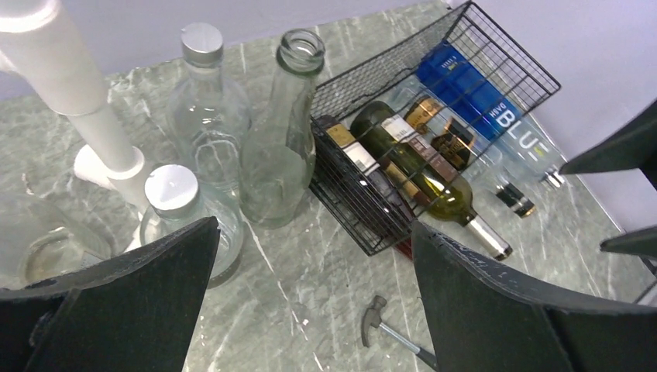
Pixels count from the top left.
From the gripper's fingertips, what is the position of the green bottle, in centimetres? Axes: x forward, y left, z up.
(31.8, -15.8, 3.1)
